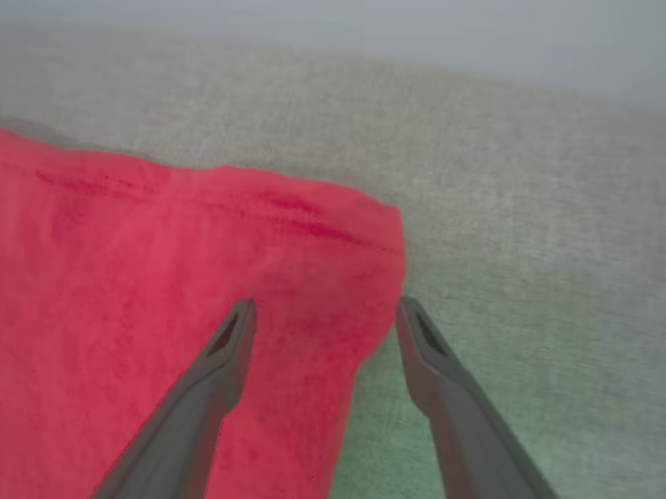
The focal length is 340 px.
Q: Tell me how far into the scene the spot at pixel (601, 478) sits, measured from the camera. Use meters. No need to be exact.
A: About 0.12 m.
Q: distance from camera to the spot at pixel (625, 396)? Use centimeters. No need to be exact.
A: Somewhere near 12 cm.
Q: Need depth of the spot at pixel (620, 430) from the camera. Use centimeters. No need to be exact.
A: Depth: 12 cm.
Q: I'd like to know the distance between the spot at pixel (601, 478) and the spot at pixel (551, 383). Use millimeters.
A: Approximately 36 mm.
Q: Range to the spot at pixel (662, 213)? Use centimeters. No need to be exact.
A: Roughly 14 cm.
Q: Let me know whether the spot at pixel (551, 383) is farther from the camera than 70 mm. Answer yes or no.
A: Yes.
